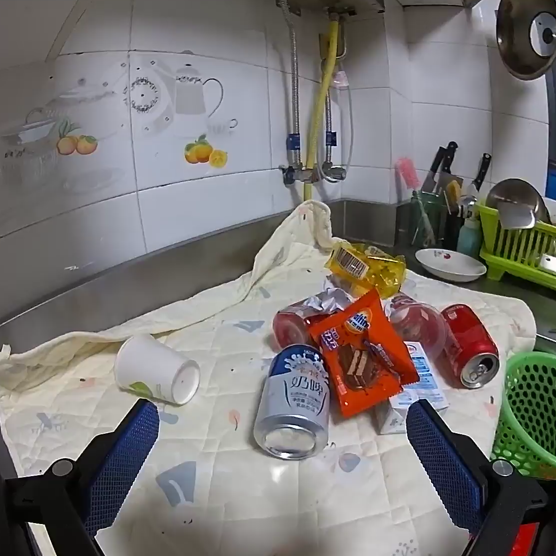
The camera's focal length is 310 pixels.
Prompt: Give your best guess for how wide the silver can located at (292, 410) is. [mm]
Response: Maybe 63 mm.

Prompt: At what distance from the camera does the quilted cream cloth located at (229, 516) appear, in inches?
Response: About 8.4 in from the camera.

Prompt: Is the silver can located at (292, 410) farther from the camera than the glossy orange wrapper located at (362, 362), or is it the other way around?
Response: Probably the glossy orange wrapper.

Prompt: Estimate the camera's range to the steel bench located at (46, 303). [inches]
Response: I'd say 13.2 in.

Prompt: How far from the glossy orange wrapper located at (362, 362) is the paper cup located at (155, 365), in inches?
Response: Around 8.6 in.

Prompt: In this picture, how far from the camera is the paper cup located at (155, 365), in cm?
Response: 31.2 cm or so.

